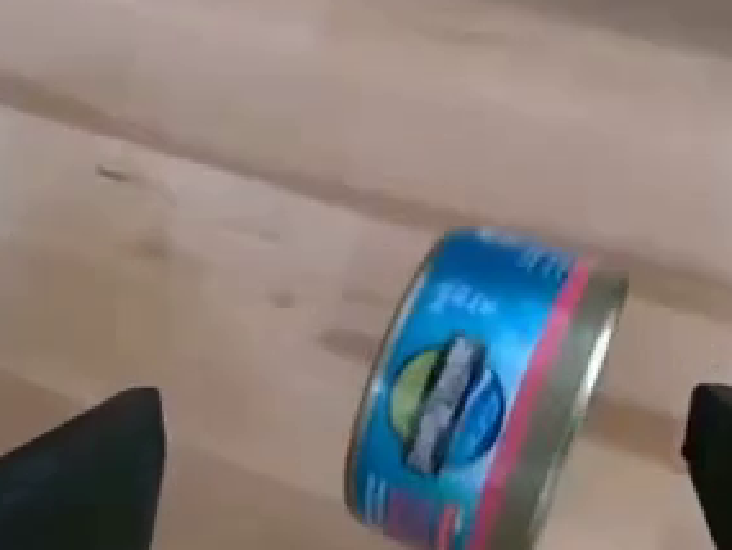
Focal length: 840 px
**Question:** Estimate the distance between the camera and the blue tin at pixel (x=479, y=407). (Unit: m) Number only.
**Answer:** 0.165

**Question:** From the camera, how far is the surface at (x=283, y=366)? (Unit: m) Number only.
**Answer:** 0.268

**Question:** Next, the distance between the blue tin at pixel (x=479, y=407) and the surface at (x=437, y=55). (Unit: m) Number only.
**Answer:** 0.135

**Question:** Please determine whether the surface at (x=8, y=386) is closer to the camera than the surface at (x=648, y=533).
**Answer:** No

